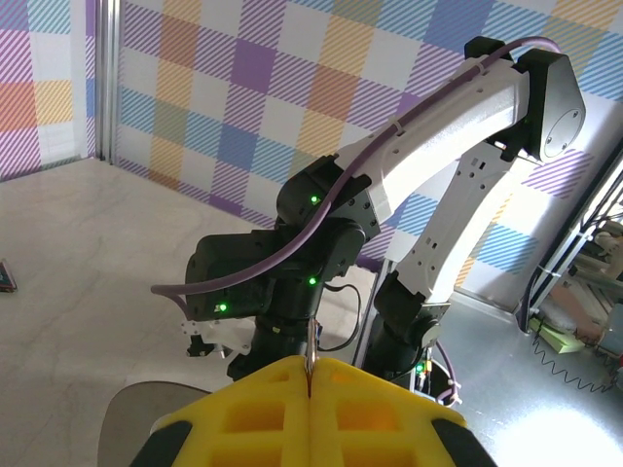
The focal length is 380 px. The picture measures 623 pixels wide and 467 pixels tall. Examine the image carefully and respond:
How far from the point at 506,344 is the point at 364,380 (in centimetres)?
72.8

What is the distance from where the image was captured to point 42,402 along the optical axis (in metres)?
0.388

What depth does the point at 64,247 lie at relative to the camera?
0.599 m

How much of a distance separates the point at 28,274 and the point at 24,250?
62mm

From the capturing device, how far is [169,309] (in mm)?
548

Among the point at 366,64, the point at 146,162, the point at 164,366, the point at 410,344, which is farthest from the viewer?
the point at 146,162

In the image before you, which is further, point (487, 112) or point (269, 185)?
point (269, 185)

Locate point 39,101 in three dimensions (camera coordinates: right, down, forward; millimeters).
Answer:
(-533, -266, 756)

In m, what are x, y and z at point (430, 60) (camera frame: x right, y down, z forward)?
(0.224, -0.313, 0.682)

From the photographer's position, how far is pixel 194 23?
78.2 cm

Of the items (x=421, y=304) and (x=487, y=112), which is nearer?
(x=487, y=112)

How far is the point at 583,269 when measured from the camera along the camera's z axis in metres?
1.065

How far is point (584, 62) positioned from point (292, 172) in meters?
0.554

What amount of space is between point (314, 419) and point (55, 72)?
937 mm

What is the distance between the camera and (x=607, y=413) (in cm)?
60.0

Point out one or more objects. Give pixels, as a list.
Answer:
- keyring [311, 348]

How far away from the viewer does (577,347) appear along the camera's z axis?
724 mm

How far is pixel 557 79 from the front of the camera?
32.8cm
